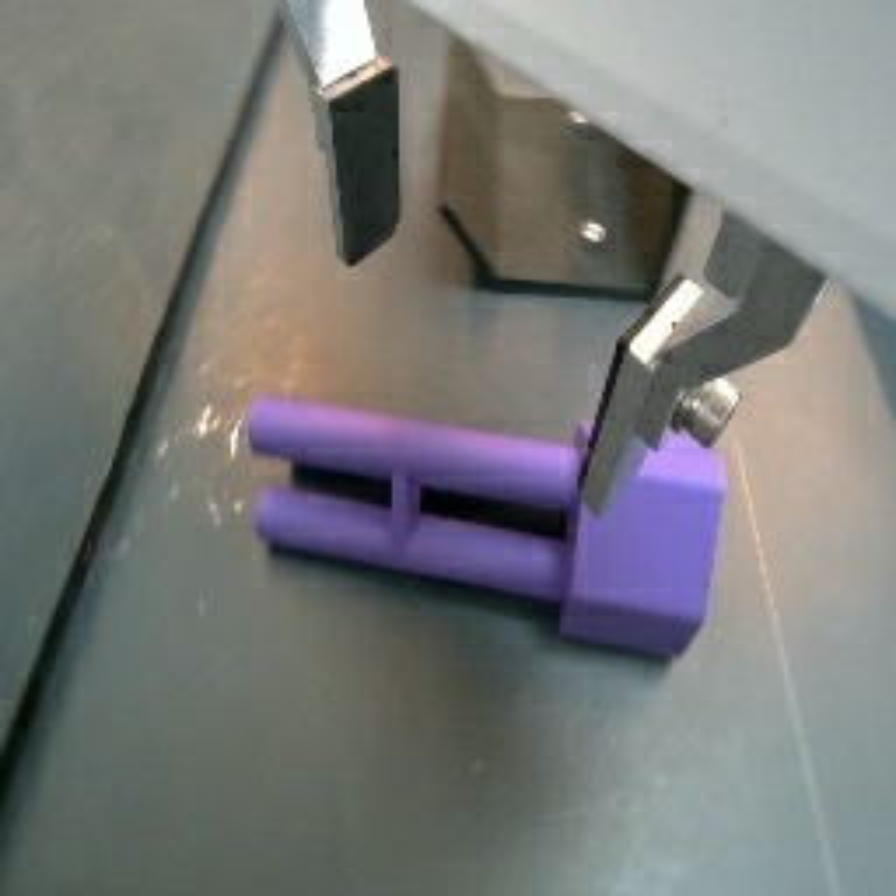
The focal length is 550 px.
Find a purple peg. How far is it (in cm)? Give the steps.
Position in the image: (635, 575)
Edge pixels: (262, 503), (714, 552)
Size in pixels = sqrt((714 - 262)**2 + (552 - 503)**2) = 455 px
Actual size ~ 14.8 cm
Depth = focal length * actual size / size in pixels = 550 * 14.8 / 455 = 17.9 cm
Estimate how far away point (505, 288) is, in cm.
26.3
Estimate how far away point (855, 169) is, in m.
0.054
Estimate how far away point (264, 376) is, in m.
0.239
